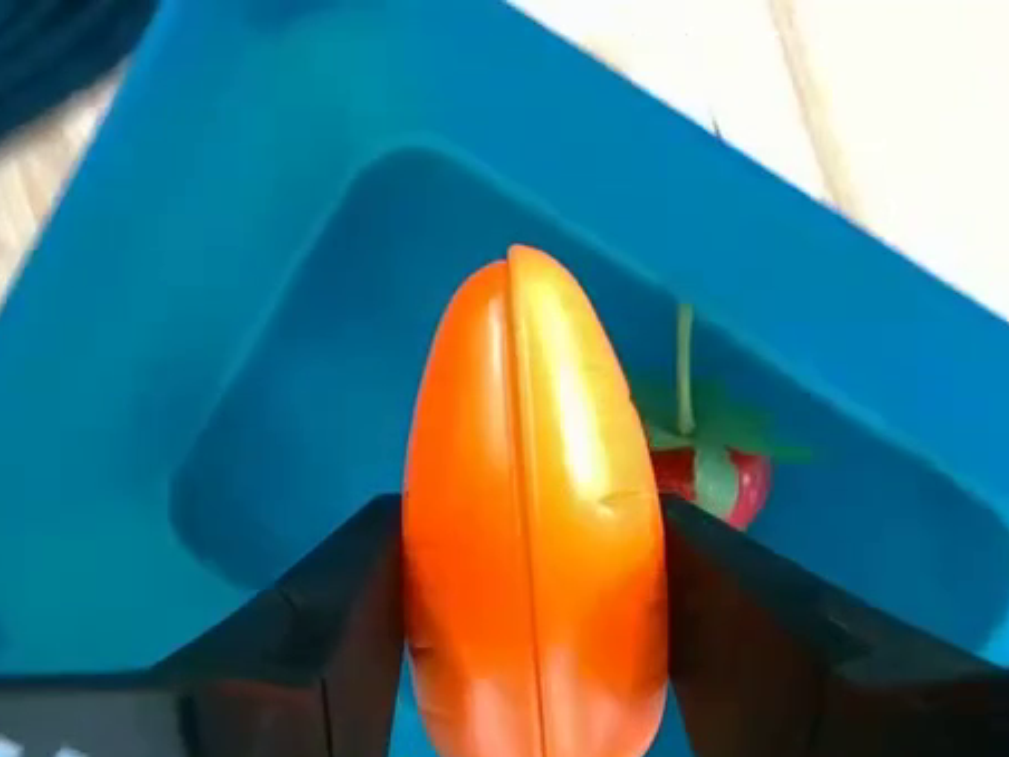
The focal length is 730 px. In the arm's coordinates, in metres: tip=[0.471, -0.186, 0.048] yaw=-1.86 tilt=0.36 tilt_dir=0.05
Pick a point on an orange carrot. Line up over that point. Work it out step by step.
Orange carrot: at (534, 525)
Going straight down, the gripper lands at: (537, 526)
Offset right in the picture ≈ 0.000 m
Offset up in the picture ≈ 0.005 m
Picture right, in the arm's axes = (cos(yaw), sin(yaw)) = (cos(-1.86), sin(-1.86)) = (-0.285, -0.958)
Picture up, in the arm's axes = (-sin(yaw), cos(yaw)) = (0.958, -0.285)
Move = offset right × picture right + offset up × picture up = 0.000 × (-0.285, -0.958) + 0.005 × (0.958, -0.285) = (0.005, -0.001) m
Target = tip + move = (0.471, -0.186) + (0.005, -0.001) = (0.476, -0.187) m
Distance to move = √(0.005² + (-0.001)²) = 0.005 m
Lined up already (within 0.02 m)? 0.005 < 0.02, so yes
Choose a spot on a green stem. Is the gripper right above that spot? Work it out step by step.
Green stem: at (713, 474)
Going straight down, the gripper lands at: (537, 526)
Offset right in the picture ≈ 0.032 m
Offset up in the picture ≈ 0.005 m
Picture right, in the arm's axes = (cos(yaw), sin(yaw)) = (cos(-1.86), sin(-1.86)) = (-0.285, -0.958)
Picture up, in the arm's axes = (-sin(yaw), cos(yaw)) = (0.958, -0.285)
Move = offset right × picture right + offset up × picture up = 0.032 × (-0.285, -0.958) + 0.005 × (0.958, -0.285) = (-0.004, -0.032) m
Target = tip + move = (0.471, -0.186) + (-0.004, -0.032) = (0.467, -0.218) m
Distance to move = √((-0.004)² + (-0.032)²) = 0.032 m
Lined up (within 0.02 m)? 0.032 ≥ 0.02, so no
